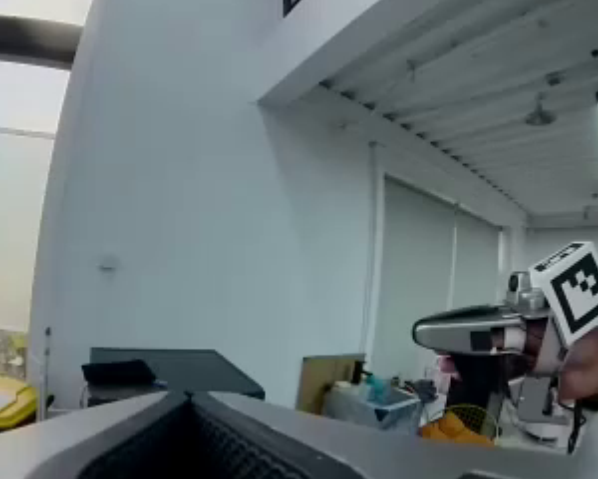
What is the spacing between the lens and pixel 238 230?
1.739 metres

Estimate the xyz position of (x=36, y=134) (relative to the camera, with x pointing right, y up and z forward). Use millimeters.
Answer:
(-1456, 645, 1242)

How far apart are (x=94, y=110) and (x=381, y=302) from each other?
254.6cm

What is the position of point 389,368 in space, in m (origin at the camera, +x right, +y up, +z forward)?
(0.880, -1.161, 2.769)

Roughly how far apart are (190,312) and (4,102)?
5.598 ft

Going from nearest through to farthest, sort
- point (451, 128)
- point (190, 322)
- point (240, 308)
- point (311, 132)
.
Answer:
point (190, 322), point (240, 308), point (311, 132), point (451, 128)

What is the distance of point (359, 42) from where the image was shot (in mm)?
1379

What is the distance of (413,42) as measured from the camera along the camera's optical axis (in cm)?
169.8

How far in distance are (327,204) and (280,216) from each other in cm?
44.7

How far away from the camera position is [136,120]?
1372 mm

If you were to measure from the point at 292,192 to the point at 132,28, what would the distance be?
1424mm

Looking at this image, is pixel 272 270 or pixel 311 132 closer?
pixel 272 270

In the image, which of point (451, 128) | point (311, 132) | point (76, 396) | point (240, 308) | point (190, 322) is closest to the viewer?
point (76, 396)

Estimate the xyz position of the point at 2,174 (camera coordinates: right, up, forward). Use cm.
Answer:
(-159.1, 39.1, 111.2)

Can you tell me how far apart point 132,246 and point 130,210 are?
188 mm

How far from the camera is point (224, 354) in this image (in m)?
1.651

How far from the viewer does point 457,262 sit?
12.116ft

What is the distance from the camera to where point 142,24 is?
139.6 cm

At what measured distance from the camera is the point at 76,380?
1.088 metres

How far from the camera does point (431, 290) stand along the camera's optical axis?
3.247 metres

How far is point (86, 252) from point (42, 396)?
2.302 feet

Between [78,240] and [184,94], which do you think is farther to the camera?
[184,94]

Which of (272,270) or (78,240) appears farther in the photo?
(272,270)
